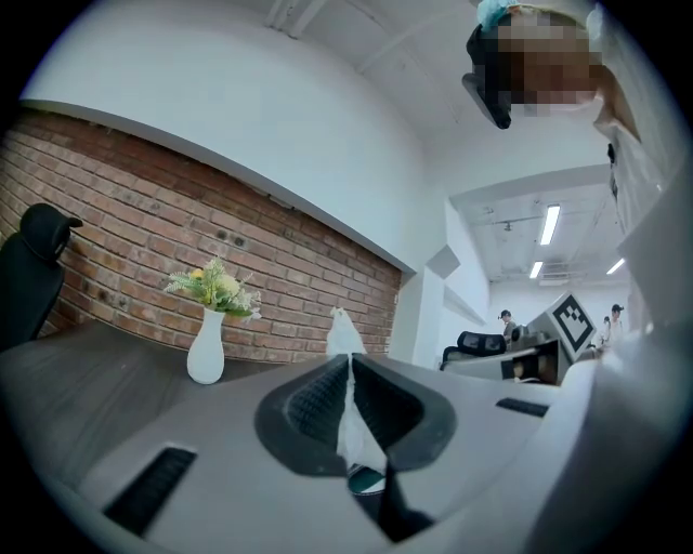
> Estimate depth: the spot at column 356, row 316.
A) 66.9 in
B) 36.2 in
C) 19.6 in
B
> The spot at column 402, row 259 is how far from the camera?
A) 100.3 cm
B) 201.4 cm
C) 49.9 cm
A
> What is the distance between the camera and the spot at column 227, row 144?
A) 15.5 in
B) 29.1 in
A
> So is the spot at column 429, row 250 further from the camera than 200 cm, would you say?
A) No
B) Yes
A
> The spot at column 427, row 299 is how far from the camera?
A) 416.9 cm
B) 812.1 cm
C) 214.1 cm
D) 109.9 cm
D
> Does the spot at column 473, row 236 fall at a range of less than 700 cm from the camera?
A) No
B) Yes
B
